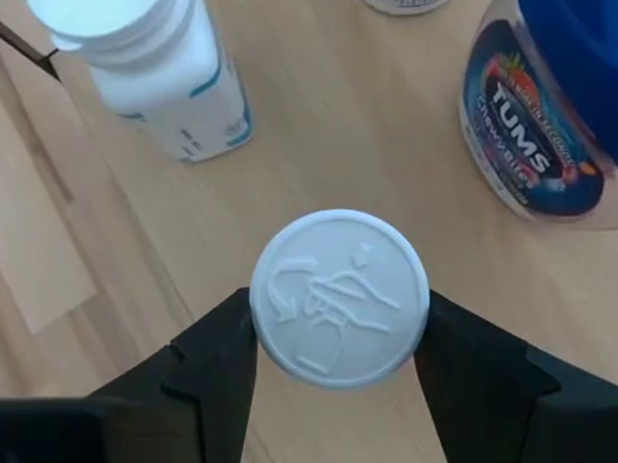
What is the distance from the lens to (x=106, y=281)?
0.228 metres

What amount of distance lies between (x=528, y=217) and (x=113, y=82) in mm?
145

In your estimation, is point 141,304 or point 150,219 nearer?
point 150,219

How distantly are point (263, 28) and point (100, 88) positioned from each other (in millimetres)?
89

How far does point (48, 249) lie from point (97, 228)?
0.030 m

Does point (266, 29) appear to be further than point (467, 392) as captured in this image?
Yes

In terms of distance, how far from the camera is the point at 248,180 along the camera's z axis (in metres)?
0.181

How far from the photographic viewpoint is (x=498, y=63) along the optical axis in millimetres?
128

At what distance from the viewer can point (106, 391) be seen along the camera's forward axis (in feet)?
0.197

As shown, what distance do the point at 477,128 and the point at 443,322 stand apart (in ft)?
0.313

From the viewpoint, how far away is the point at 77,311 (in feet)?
0.747

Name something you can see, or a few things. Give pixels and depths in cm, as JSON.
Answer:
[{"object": "small white-capped bottle", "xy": [337, 317], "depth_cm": 9.3}, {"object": "blue-capped bottle", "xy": [602, 103], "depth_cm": 9.6}, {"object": "white bottle", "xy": [152, 63], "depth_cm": 11.8}]

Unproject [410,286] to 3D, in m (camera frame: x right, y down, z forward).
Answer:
(0.021, 0.012, 0.094)

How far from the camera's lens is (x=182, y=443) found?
0.177 ft

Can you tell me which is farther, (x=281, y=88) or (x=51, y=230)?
(x=51, y=230)

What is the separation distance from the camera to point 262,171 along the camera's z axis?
0.181 metres

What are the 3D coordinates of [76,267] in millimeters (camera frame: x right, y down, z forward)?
(-123, 19, 231)

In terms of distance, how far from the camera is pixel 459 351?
0.080m
